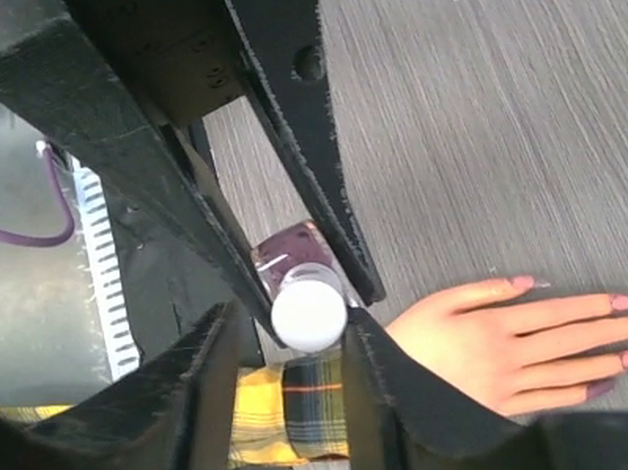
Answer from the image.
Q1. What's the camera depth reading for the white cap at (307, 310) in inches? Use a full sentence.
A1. From the viewpoint of this photo, the white cap at (307, 310) is 5.1 in away.

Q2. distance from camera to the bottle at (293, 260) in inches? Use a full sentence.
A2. The distance between the lens and the bottle at (293, 260) is 6.4 in.

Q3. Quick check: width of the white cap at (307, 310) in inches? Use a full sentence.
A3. The width across the white cap at (307, 310) works out to 0.6 in.

